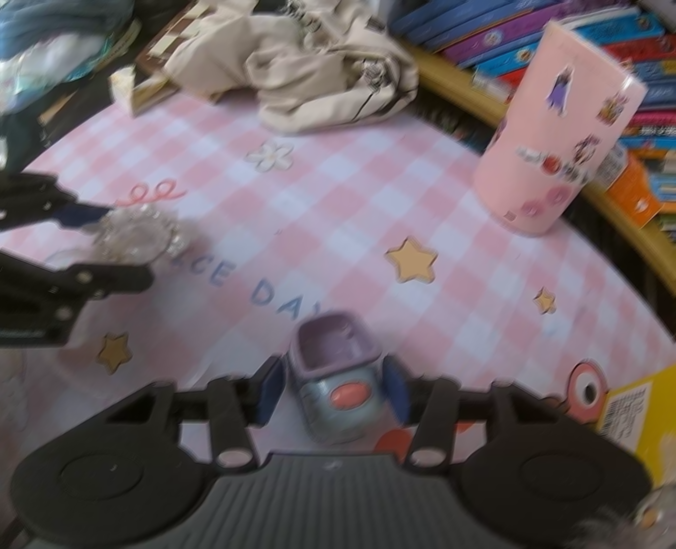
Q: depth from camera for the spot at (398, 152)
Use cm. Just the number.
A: 27.3
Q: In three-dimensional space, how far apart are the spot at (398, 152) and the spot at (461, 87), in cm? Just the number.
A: 11.4
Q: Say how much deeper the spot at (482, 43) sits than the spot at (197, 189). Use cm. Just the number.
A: 3.9
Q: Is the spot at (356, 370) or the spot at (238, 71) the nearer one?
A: spot at (356, 370)
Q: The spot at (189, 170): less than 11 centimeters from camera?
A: No.
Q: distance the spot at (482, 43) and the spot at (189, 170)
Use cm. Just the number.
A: 33.0
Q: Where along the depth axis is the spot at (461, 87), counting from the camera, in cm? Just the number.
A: 28.3
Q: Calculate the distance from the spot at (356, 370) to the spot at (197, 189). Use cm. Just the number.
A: 19.0
